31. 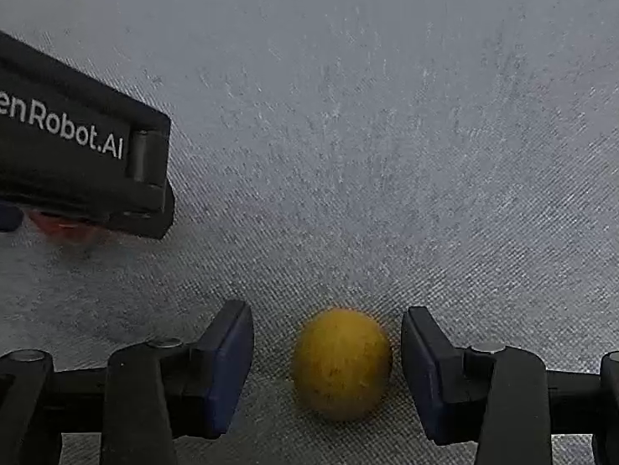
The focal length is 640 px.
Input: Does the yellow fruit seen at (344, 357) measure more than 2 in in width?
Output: nope
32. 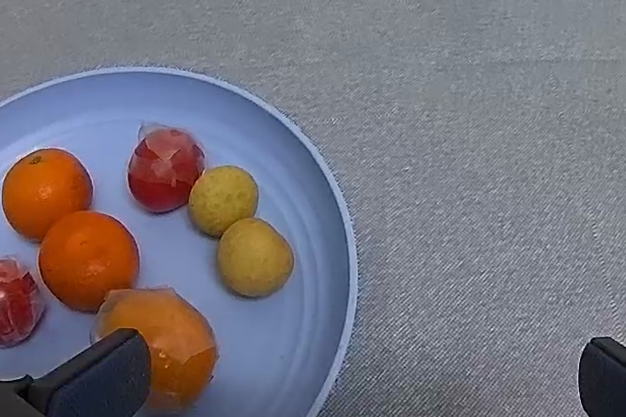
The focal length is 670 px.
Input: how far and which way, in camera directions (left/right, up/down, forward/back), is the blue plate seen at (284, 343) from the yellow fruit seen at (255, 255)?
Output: 0.4 in right / 1.2 in down / 0.1 in back
